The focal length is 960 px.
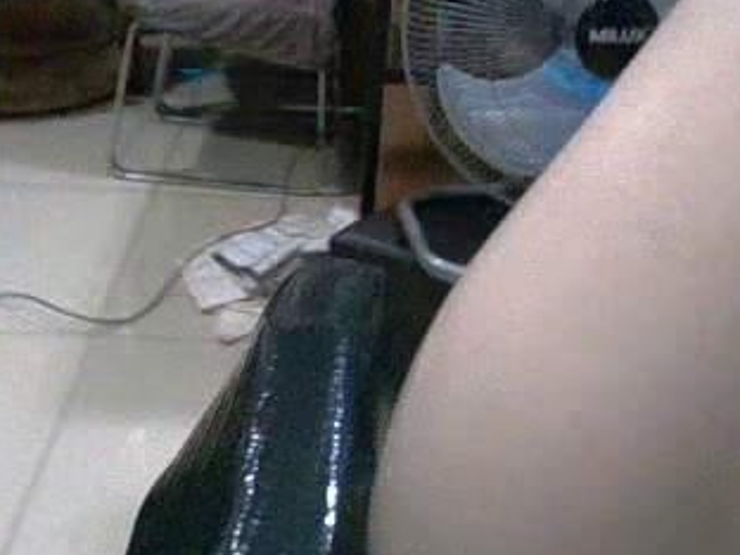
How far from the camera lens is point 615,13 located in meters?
0.929

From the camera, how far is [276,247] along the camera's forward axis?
147.6 cm

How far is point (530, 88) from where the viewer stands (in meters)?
0.973

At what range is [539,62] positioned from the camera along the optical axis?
0.965 meters

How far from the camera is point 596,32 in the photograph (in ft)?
3.053

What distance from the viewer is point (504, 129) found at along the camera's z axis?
3.259ft
